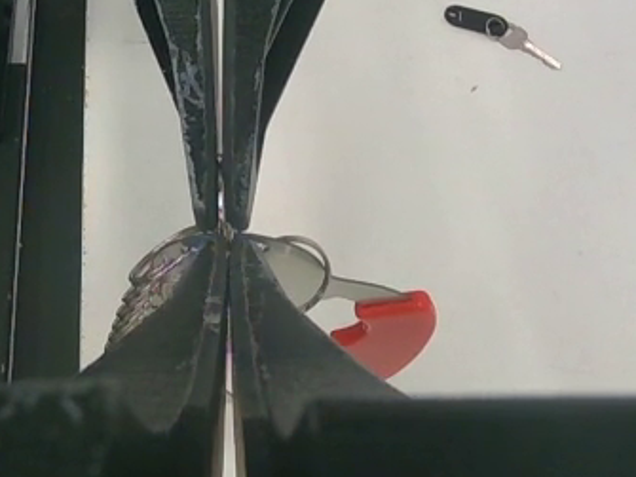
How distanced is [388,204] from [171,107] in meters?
0.152

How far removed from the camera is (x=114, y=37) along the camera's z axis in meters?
0.491

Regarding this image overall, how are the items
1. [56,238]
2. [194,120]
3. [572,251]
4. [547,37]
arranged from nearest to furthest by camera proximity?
[194,120]
[56,238]
[572,251]
[547,37]

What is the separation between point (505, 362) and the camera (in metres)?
0.437

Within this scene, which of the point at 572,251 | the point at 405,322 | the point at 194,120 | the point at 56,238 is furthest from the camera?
the point at 572,251

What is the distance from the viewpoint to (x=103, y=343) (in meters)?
0.393

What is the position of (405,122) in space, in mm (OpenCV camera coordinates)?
(58, -79, 507)

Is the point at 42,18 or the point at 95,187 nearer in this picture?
the point at 95,187

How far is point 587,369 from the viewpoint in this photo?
1.462ft

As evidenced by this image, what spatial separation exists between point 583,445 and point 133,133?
448mm

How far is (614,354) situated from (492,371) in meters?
0.077

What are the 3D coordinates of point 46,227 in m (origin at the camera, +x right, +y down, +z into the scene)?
(-0.158, -0.006, 0.418)

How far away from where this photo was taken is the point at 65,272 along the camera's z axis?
0.407 meters

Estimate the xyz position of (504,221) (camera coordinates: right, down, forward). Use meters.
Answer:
(0.116, -0.012, 0.484)

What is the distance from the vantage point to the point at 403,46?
0.540m

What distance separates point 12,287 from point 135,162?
10.6 cm

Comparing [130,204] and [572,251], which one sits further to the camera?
[572,251]

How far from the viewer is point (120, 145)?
0.451m

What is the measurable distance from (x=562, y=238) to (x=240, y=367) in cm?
43.0

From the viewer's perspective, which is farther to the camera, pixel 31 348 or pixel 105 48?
pixel 105 48

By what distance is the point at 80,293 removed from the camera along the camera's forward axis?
0.403 metres

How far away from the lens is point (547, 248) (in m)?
0.480

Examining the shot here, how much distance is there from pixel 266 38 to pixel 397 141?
1.151 ft
